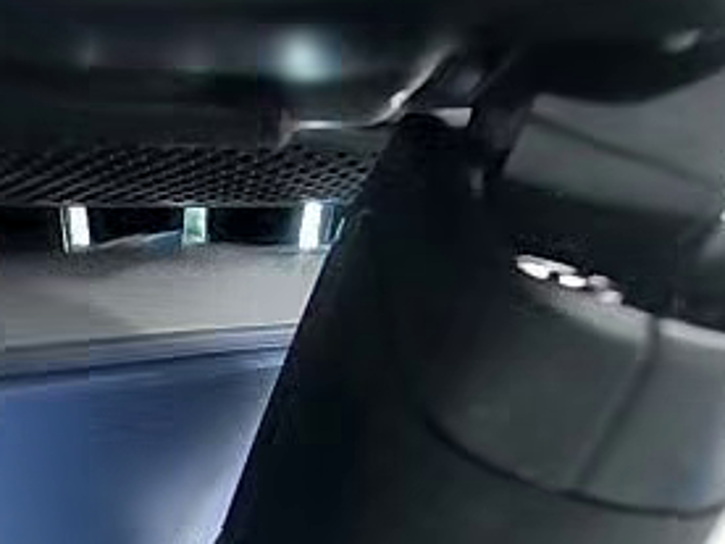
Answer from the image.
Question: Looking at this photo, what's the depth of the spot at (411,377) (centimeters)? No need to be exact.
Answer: Close to 6 centimeters.

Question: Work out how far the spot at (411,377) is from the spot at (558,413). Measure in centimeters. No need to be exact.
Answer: Around 1 centimeter.

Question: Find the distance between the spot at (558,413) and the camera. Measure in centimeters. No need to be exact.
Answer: Its depth is about 6 centimeters.

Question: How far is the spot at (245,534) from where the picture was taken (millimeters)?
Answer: I'd estimate 74 millimeters.

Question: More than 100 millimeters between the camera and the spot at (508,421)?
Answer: No

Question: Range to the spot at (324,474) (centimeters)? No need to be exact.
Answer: It's about 7 centimeters away.

